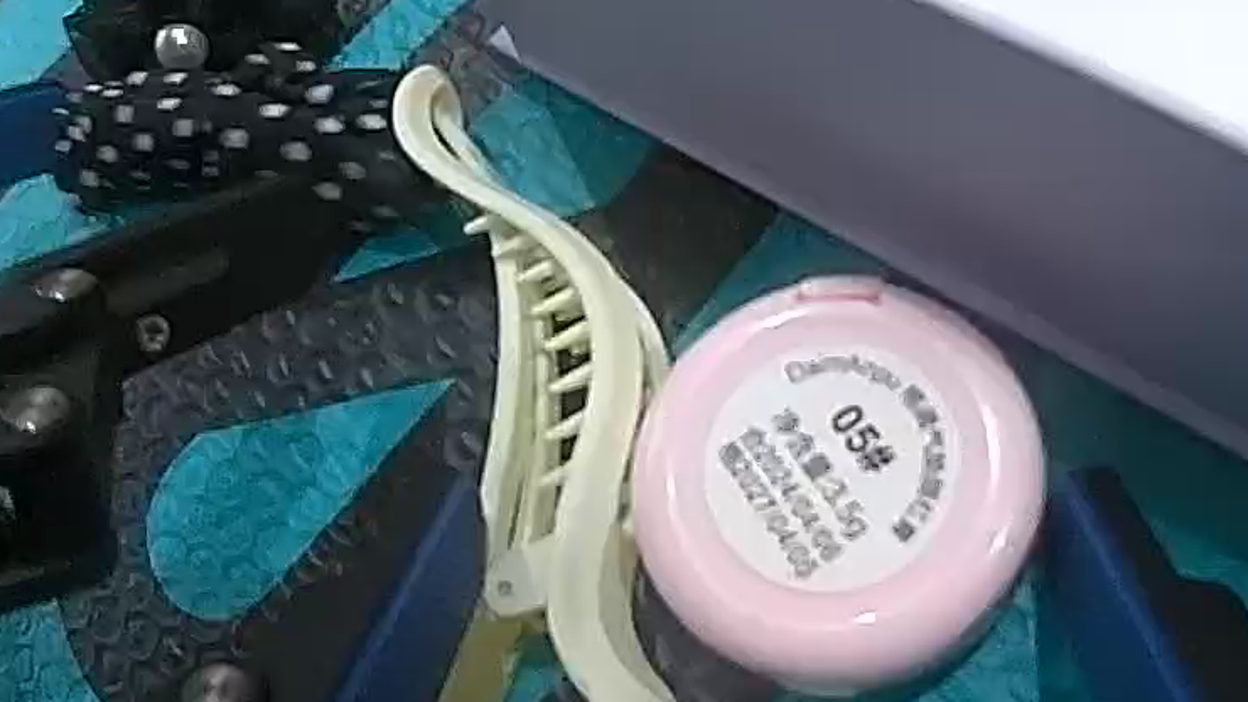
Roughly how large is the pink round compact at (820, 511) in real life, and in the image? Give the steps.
True size ≈ 4.8 cm
Edge pixels: (730, 659), (946, 308)
Apparent size = √((946 − 730)² + (659 − 308)²) = 412 px
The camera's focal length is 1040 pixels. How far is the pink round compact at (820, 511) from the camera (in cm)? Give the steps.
Distance = focal length × true size ÷ apparent size = 1040 × 4.8 ÷ 412 = 12.1 cm
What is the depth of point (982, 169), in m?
0.108
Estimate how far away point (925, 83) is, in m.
0.103
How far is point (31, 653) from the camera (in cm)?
14.1
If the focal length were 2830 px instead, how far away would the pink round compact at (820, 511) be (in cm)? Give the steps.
Distance = focal length × true size ÷ apparent size = 2830 × 4.8 ÷ 412 = 33.0 cm
